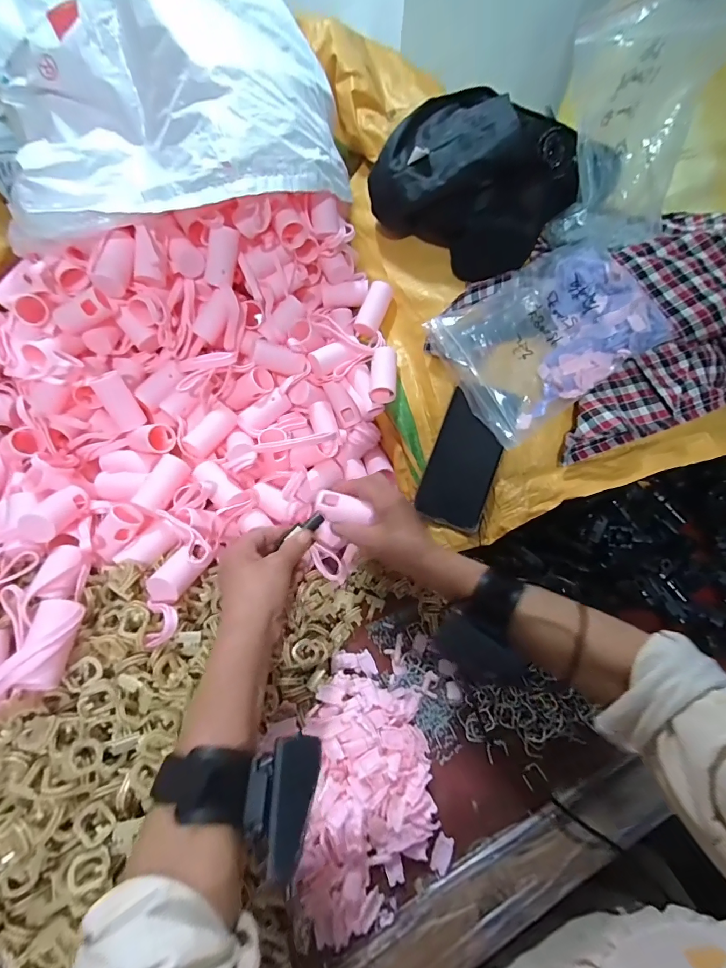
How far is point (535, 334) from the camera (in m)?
0.444
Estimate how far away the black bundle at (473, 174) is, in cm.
49.0
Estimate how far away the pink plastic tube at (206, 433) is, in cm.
47.0
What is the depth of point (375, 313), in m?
0.522
